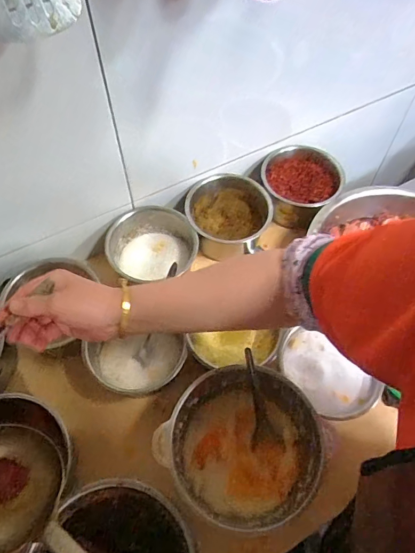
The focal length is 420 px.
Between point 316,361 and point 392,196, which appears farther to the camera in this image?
point 392,196

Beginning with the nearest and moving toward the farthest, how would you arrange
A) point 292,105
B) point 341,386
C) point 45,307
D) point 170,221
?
point 45,307, point 341,386, point 170,221, point 292,105

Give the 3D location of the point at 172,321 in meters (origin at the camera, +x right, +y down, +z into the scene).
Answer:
(-0.037, 0.047, 0.447)

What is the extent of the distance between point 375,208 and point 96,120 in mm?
457

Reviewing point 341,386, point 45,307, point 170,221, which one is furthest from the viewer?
point 170,221

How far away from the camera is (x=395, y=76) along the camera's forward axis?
86.4 centimetres

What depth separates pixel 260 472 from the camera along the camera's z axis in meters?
0.53

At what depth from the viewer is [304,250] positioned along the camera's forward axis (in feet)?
1.36

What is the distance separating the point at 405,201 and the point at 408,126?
0.32 metres

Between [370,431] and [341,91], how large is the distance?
2.145 ft

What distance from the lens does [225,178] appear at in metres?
0.70

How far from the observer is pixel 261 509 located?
0.52 m

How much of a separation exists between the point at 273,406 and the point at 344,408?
0.290 ft

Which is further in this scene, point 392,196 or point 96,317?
point 392,196

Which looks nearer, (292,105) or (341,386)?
(341,386)

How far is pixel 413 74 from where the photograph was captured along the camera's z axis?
0.86 m

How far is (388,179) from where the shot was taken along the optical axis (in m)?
1.05

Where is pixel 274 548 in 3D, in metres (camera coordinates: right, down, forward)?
(0.084, 0.339, 0.531)

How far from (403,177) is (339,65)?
15.81 inches

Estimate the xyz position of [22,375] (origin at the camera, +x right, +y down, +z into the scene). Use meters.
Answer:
(-0.249, 0.134, 0.574)

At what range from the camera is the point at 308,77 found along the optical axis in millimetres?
803

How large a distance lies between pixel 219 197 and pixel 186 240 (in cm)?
9.9

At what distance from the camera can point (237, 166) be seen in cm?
70.0
